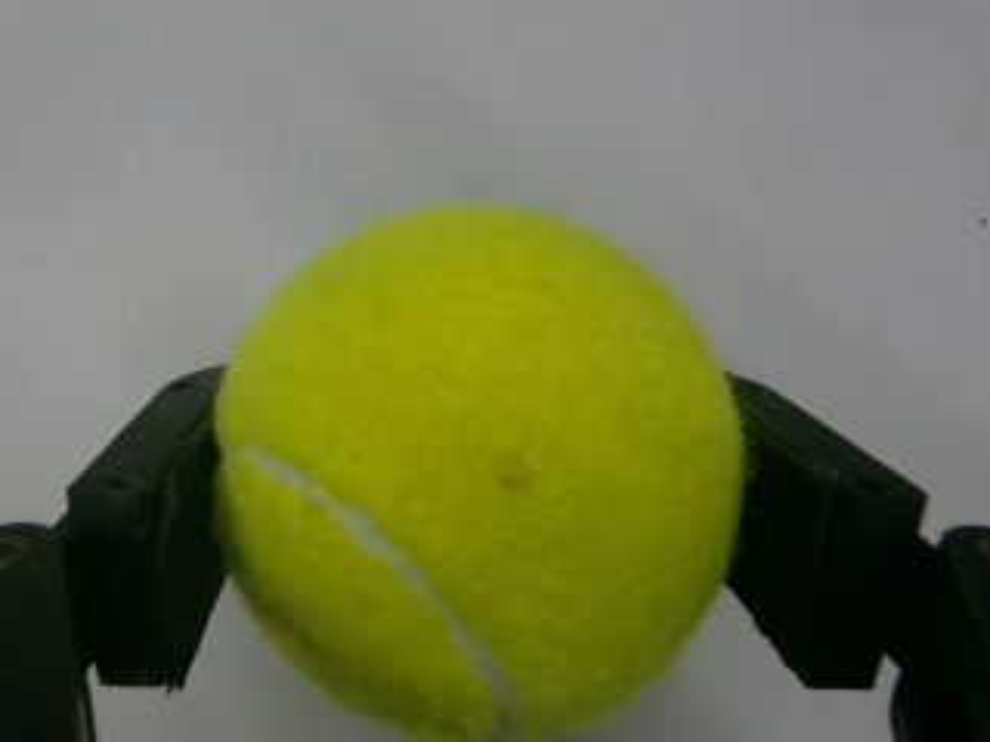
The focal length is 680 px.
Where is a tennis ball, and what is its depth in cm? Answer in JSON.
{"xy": [474, 425], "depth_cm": 6.7}
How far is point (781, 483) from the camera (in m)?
0.08
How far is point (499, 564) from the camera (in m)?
0.07
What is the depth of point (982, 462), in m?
0.15
